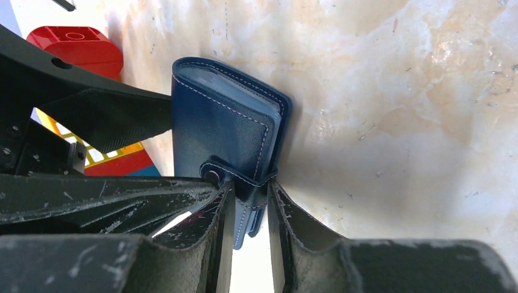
end effector lateral offset to the card holder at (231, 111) (mm; use signs: + is right) = -10
axial distance tip to the card holder (mm) = 17
